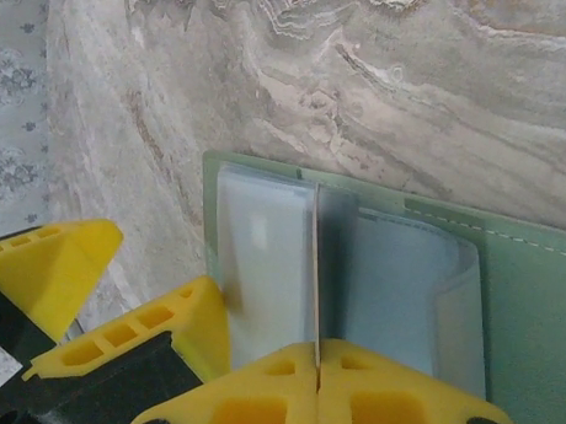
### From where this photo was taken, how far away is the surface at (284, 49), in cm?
15.4 cm

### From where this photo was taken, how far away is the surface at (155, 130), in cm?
26.1 cm

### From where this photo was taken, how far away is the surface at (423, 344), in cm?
10.8 cm

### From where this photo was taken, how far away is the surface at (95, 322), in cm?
41.5 cm

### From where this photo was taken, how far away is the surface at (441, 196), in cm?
10.7 cm

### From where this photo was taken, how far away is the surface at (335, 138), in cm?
13.7 cm

